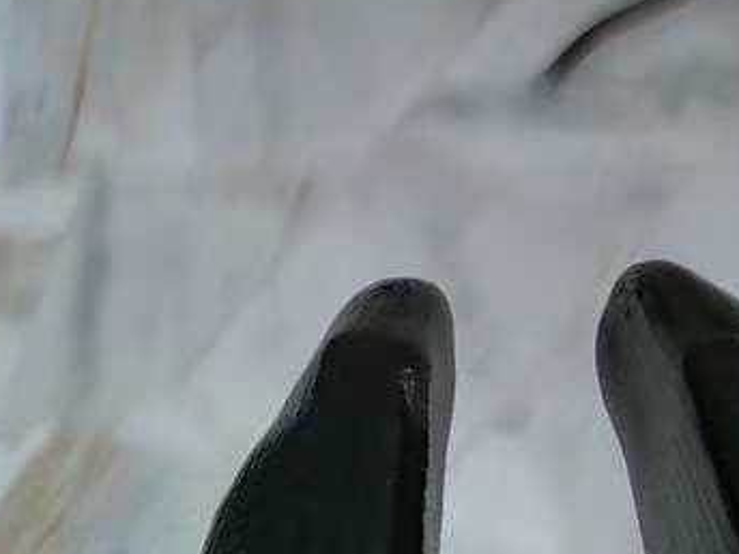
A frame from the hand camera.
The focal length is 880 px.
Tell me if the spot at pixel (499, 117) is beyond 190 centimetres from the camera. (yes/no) no
